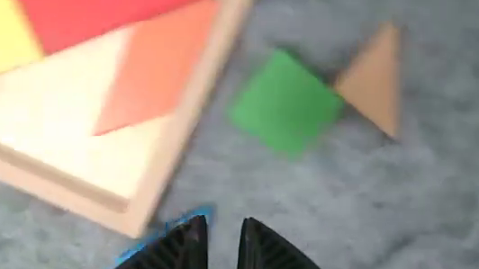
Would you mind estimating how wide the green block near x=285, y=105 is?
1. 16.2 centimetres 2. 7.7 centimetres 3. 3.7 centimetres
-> 3. 3.7 centimetres
